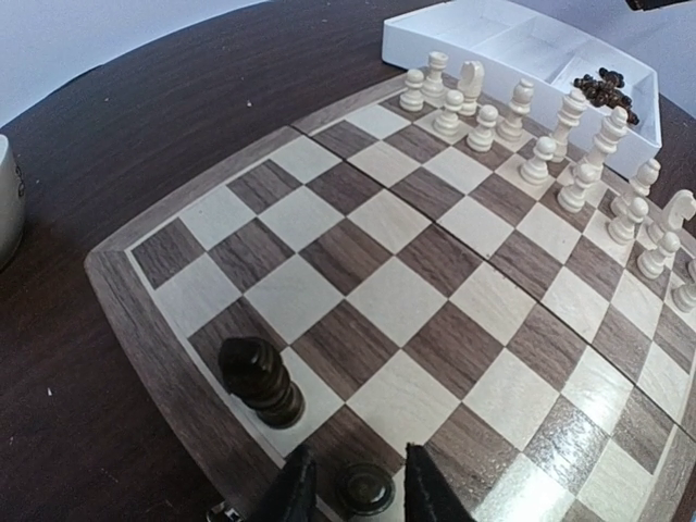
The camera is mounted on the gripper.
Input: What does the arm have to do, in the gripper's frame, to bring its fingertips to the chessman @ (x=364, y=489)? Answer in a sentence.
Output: Shift 1 millimeter to the right, 19 millimeters down and 2 millimeters forward.
